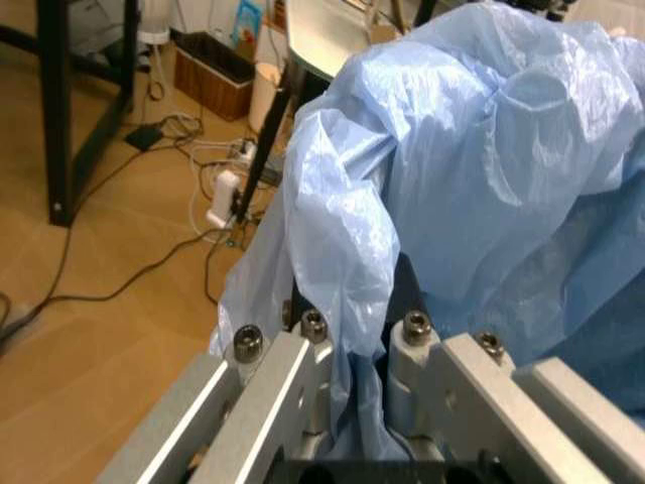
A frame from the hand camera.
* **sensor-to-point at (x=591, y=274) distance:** 6.1 in.
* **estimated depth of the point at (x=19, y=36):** 53.7 in.
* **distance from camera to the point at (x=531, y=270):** 6.3 in.
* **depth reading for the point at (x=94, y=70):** 58.8 in.
